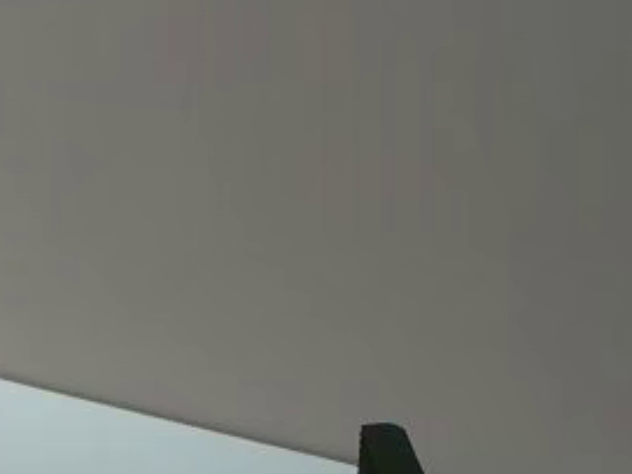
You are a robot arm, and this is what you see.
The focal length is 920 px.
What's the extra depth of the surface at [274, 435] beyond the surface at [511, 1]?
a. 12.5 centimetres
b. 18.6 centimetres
a.
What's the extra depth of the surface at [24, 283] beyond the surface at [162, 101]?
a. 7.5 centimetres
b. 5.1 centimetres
a.
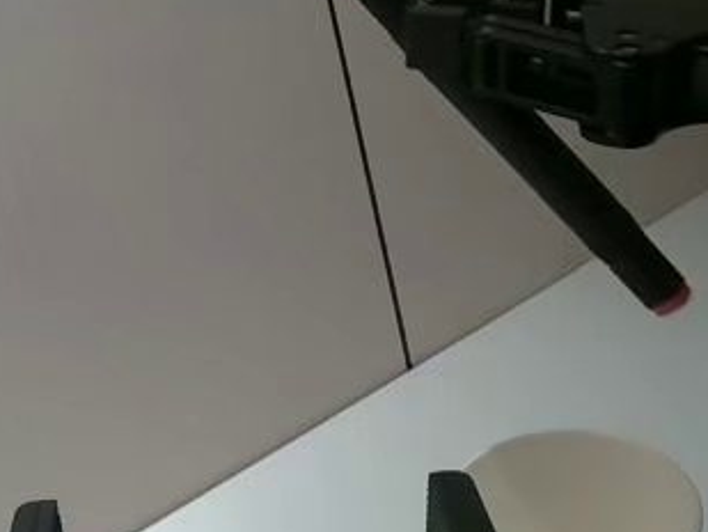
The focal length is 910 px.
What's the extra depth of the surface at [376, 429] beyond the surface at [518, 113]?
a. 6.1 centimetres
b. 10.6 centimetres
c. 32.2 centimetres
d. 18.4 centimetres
c.
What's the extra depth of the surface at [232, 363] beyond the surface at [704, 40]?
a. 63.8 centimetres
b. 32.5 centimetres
b.
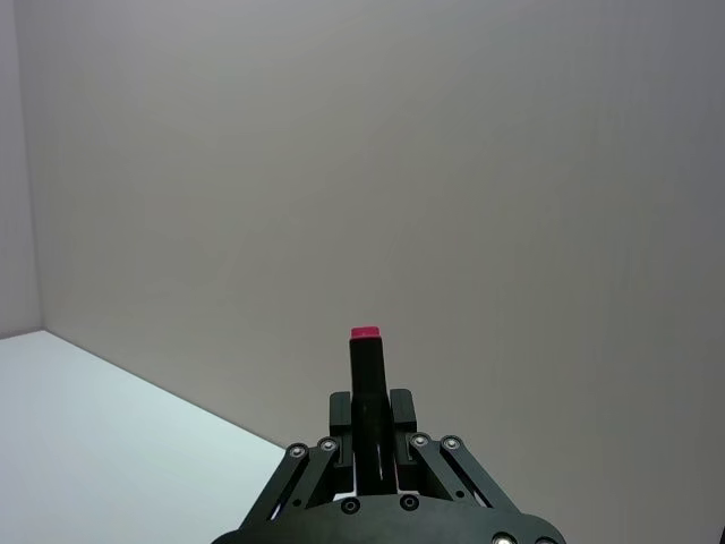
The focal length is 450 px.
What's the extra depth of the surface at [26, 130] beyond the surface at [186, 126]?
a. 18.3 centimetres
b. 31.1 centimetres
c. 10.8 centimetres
a.
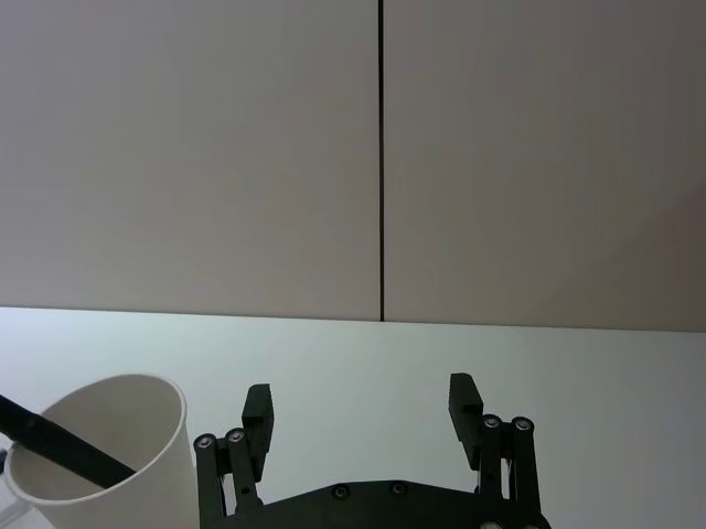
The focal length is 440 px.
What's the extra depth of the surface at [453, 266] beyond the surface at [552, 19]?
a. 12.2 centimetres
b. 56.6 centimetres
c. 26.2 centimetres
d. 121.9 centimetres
a.
